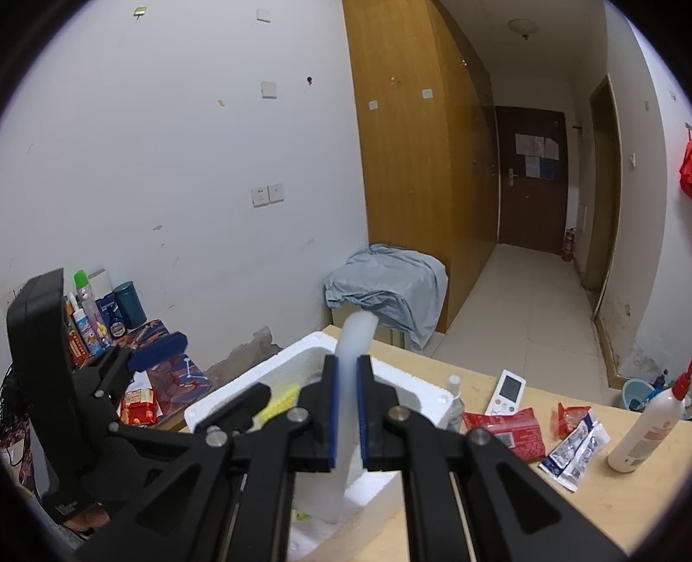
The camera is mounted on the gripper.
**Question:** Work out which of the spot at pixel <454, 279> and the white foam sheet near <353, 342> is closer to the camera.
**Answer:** white foam sheet near <353, 342>

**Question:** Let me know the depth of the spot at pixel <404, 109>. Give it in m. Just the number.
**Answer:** 1.23

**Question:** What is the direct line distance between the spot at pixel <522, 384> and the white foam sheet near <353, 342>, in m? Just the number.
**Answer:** 0.38

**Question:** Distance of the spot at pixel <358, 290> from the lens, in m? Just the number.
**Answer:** 1.36

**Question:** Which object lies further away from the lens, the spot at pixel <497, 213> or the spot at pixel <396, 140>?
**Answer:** spot at pixel <497, 213>

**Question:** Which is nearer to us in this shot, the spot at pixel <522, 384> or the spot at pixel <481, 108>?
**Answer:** spot at pixel <522, 384>

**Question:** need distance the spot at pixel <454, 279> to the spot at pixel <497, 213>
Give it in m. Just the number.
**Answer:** 2.14

